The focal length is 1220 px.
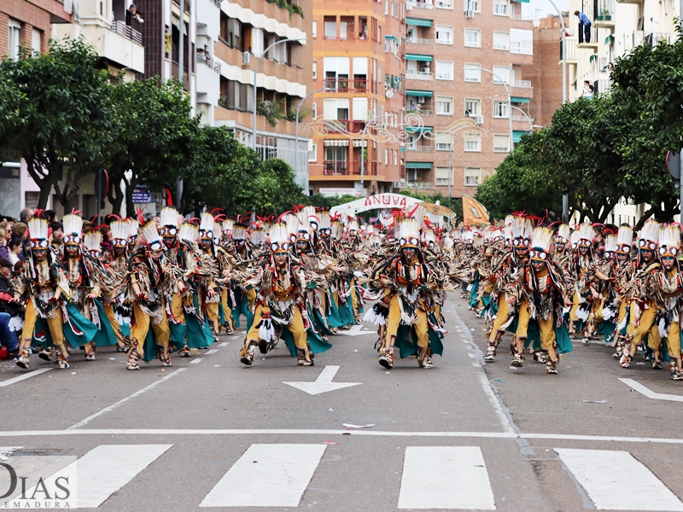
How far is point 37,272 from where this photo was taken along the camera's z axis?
1673 cm

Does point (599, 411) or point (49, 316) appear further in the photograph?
point (49, 316)

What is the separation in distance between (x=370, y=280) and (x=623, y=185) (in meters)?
18.9

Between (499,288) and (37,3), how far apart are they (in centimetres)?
2207

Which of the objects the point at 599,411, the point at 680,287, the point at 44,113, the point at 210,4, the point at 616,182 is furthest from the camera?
the point at 210,4

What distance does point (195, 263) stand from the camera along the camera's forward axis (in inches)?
709

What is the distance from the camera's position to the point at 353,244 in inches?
1043

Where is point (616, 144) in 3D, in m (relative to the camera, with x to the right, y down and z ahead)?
(7.91, -3.20, 35.04)

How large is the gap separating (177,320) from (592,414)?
689 centimetres

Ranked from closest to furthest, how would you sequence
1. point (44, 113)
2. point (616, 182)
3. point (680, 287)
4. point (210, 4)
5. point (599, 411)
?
1. point (599, 411)
2. point (680, 287)
3. point (44, 113)
4. point (616, 182)
5. point (210, 4)

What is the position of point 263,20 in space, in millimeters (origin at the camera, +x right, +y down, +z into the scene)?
(-4327, -13027, 67494)

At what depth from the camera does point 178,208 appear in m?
39.1

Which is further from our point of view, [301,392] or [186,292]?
[186,292]

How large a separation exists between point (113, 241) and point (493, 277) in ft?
21.3

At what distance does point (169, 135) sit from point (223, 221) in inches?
347

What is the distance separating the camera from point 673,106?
1880cm

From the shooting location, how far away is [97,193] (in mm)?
27852

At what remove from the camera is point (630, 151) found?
30541 millimetres

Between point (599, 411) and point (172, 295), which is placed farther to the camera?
point (172, 295)

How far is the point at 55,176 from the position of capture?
27616 mm

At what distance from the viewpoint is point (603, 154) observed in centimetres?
3629

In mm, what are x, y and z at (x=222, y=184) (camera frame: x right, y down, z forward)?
(-3909, -2340, 39995)

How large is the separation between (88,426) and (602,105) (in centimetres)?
2947
